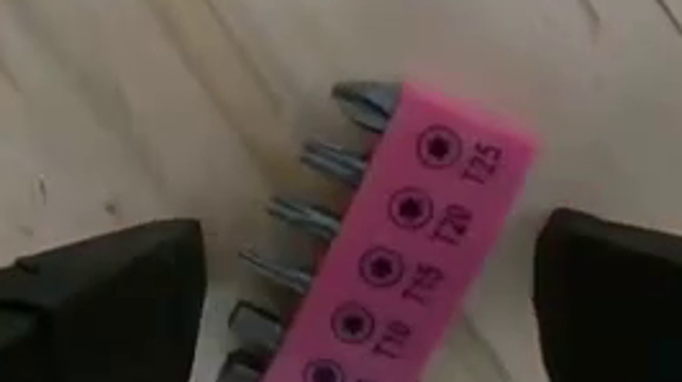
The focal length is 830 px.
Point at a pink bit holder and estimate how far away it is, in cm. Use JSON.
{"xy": [388, 285], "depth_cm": 8.8}
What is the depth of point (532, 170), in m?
0.09
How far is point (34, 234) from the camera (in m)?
0.09
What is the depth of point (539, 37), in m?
0.09
